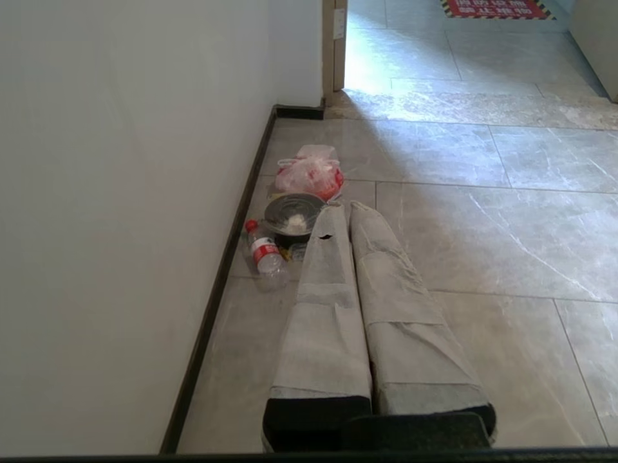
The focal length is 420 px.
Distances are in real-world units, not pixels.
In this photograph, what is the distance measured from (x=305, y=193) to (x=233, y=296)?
0.336 meters

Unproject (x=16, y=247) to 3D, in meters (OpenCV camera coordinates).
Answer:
(-0.263, 0.014, 0.374)

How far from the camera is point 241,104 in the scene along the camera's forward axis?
43.72 inches

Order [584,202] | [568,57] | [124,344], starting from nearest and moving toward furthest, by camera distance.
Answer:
[124,344] → [584,202] → [568,57]

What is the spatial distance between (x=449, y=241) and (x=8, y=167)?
0.981 metres

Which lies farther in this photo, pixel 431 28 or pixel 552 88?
pixel 431 28

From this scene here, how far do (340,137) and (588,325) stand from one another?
0.935m

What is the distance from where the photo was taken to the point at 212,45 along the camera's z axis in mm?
856

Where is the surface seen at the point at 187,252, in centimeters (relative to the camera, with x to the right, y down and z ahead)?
(-22.9, 4.0, 79.1)

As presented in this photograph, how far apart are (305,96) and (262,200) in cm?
51.4

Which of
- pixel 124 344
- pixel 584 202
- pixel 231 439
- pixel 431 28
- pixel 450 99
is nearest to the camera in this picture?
pixel 124 344

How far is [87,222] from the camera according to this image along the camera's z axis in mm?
475

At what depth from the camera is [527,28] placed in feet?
7.489

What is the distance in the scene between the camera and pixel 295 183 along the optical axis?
1159 millimetres

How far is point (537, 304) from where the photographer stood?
0.955 meters

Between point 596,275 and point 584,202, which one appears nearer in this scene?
point 596,275

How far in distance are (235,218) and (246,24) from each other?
0.512 meters

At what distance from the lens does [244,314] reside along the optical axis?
95.3 cm

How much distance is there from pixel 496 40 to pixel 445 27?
29.9 cm

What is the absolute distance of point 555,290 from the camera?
0.985 meters

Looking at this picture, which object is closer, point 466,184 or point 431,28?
point 466,184

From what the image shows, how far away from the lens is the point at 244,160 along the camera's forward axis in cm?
117.9

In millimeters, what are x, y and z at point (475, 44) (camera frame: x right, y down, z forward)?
(835, -939, 2103)
